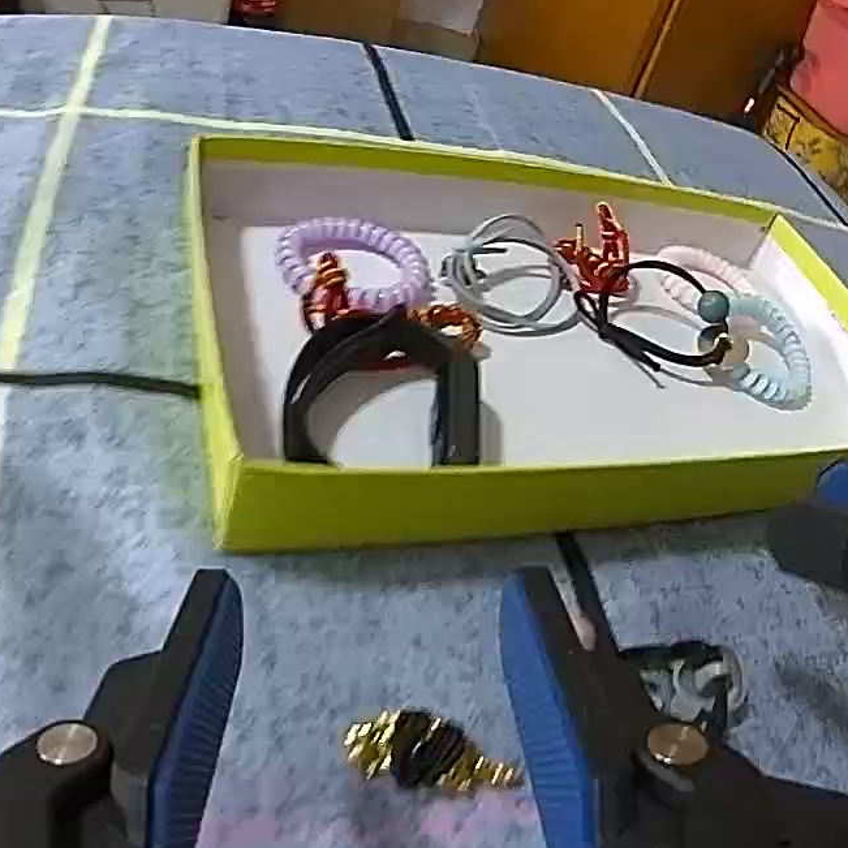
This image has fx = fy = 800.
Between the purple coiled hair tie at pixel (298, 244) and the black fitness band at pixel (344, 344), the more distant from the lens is the purple coiled hair tie.
